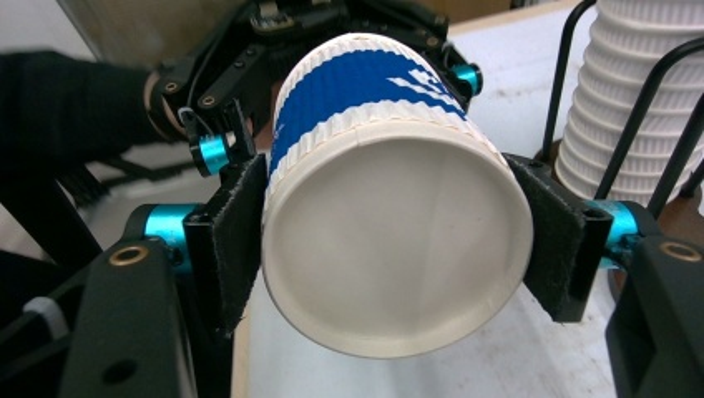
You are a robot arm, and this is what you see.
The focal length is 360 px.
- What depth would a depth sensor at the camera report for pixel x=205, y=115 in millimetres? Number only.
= 147
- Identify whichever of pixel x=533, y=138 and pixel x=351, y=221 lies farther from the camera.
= pixel x=533, y=138
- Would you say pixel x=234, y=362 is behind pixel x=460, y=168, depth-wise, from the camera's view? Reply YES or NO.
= YES.
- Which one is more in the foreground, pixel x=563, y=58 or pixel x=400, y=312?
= pixel x=400, y=312
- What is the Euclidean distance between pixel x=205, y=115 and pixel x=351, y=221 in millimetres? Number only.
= 100
